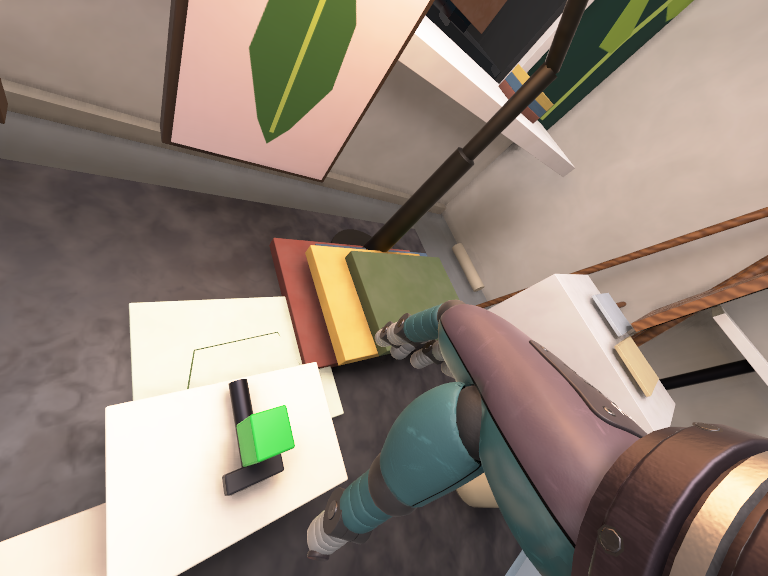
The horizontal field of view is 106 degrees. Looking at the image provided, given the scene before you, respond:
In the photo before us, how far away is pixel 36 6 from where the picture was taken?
3.167 ft

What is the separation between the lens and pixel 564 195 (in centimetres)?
216.4

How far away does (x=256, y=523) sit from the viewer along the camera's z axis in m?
0.267

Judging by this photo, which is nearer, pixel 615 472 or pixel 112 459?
pixel 615 472

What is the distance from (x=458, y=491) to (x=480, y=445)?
1.899ft

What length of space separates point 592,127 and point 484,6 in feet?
4.079

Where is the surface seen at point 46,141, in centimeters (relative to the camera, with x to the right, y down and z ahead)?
(-133.0, -57.7, 115.1)

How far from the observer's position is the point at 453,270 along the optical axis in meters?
2.550

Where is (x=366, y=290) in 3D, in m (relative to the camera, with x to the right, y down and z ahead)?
(-0.031, 0.004, 0.520)

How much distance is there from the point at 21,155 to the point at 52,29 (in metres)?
0.455

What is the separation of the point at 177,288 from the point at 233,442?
0.874 ft

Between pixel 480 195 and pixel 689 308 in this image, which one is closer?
pixel 689 308

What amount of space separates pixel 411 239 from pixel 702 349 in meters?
1.964

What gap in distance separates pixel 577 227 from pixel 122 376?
251.1cm

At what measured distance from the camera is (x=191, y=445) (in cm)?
26.7

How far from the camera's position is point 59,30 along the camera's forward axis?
102.9 cm

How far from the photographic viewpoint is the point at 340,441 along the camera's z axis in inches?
18.36

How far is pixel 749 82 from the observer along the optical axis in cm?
152.4

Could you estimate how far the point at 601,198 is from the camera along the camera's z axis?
6.560 ft

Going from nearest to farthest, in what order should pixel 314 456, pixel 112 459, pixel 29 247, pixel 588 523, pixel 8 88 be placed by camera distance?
pixel 588 523, pixel 112 459, pixel 314 456, pixel 29 247, pixel 8 88

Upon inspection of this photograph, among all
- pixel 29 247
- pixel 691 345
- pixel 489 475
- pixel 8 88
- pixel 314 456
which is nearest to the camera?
pixel 489 475

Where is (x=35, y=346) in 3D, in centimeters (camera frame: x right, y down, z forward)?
(-38.4, 6.4, 32.2)

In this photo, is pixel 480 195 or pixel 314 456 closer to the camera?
pixel 314 456
